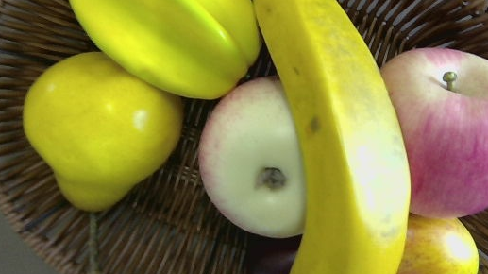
The photo places the red-pink apple at (249, 155) at a depth of 195mm.
The distance of the pink apple at (470, 133) from the red-pink apple at (249, 155) is about 95mm.
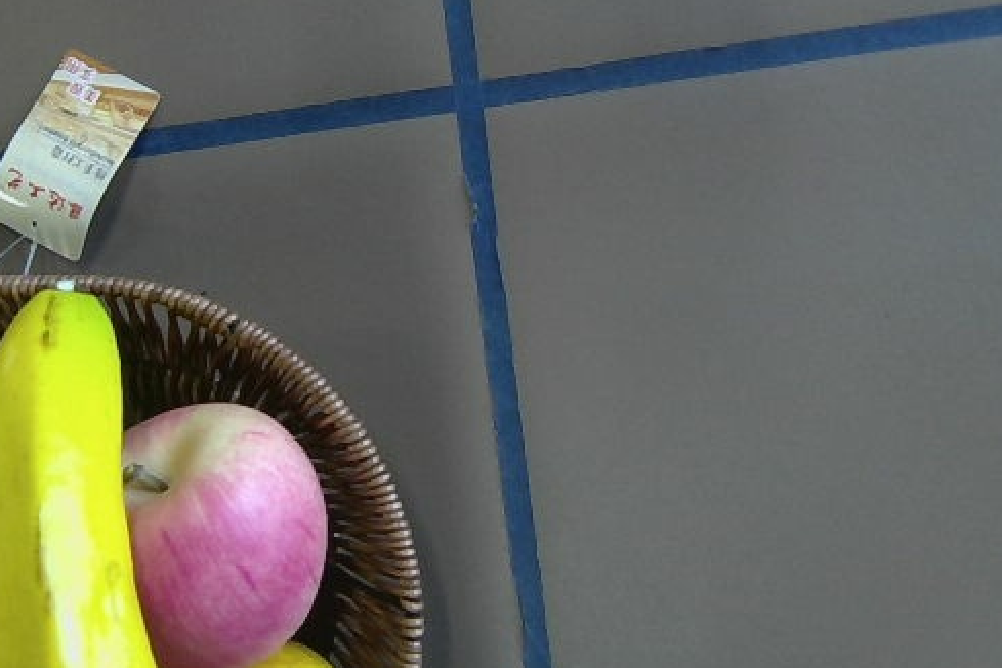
The photo places the pink apple at (224, 496) at a depth of 278mm.
